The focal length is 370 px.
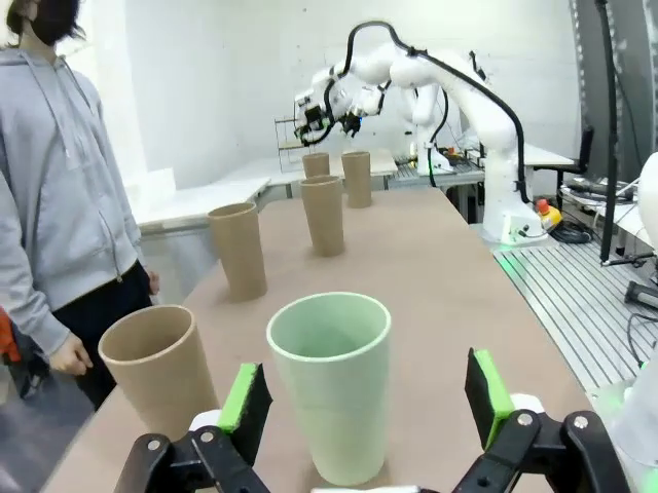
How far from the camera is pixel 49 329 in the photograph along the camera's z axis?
598 mm

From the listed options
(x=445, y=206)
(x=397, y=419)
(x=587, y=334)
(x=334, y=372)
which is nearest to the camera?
(x=334, y=372)

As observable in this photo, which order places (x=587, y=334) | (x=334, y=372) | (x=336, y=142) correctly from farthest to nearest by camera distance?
(x=336, y=142) → (x=587, y=334) → (x=334, y=372)

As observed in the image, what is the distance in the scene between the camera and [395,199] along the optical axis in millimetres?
1156

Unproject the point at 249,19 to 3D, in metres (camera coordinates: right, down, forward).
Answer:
(-0.840, -2.428, 3.250)

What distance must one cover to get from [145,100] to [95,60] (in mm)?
450

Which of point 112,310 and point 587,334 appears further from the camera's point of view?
point 112,310

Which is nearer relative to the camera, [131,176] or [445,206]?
[445,206]

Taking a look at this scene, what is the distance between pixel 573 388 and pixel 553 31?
4.327 meters

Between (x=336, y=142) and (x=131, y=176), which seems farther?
(x=336, y=142)

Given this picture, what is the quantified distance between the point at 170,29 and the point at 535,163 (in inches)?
104.99

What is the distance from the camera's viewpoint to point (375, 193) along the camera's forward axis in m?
1.241

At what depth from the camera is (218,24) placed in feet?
10.089

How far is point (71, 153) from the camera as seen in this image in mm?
643

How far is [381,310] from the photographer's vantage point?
27.2 centimetres

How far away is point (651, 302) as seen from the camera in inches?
24.29

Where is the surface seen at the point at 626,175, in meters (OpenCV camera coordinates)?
(2.868, -0.771, 2.750)

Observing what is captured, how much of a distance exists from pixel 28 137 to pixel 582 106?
4.632 m

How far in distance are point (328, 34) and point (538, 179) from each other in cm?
256.4

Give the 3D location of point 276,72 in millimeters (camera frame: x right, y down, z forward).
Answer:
(-564, -1874, 3500)

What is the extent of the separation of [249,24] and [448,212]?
342.5 centimetres

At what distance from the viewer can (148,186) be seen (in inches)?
61.05

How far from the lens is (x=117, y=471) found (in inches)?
12.05
